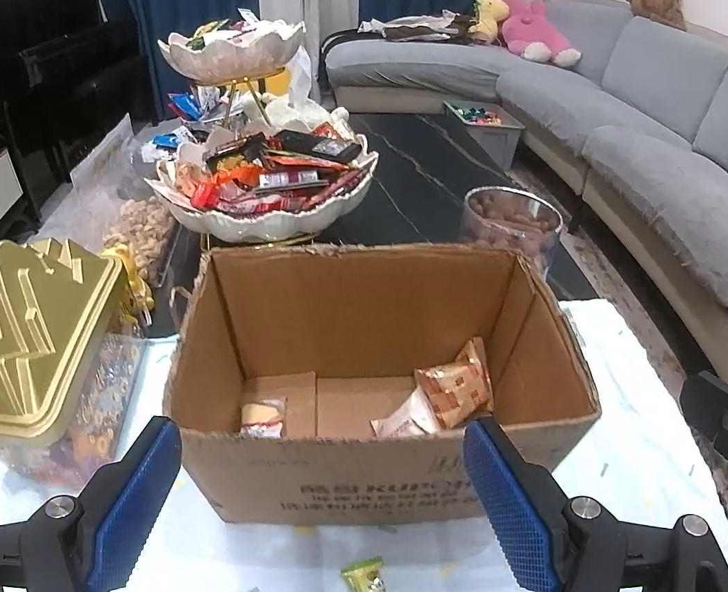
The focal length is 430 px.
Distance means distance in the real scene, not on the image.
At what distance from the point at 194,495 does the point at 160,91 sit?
8.267 feet

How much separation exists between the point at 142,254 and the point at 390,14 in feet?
7.688

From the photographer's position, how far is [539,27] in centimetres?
178.9

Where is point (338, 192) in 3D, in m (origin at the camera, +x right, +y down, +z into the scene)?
(-0.028, -0.118, 0.472)

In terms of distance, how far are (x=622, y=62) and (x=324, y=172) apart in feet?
6.200

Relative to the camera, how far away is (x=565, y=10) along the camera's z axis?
1856mm

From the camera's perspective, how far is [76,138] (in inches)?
61.86

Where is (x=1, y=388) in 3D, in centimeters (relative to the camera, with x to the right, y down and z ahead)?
(-25.1, 6.3, 21.1)

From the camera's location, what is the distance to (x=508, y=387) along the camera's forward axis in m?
0.326

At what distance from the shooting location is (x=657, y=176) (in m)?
0.855

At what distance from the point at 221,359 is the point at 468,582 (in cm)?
25.2

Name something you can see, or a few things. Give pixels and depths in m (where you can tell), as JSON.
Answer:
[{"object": "green candy", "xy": [370, 587], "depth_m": 0.240}, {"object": "open cardboard box", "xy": [382, 455], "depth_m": 0.195}, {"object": "gold-lidded tub", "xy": [34, 351], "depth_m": 0.244}, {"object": "two-tier white bowl stand", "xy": [261, 185], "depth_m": 0.445}, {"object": "grey sofa", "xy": [706, 165]}]

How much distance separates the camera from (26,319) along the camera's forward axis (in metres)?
0.243

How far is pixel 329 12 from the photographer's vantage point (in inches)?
81.77

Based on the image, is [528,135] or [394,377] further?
[528,135]

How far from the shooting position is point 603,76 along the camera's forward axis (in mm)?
1626

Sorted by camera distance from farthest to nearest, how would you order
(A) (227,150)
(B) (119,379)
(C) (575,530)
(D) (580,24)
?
(D) (580,24)
(A) (227,150)
(B) (119,379)
(C) (575,530)

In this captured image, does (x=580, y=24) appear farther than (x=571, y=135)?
Yes
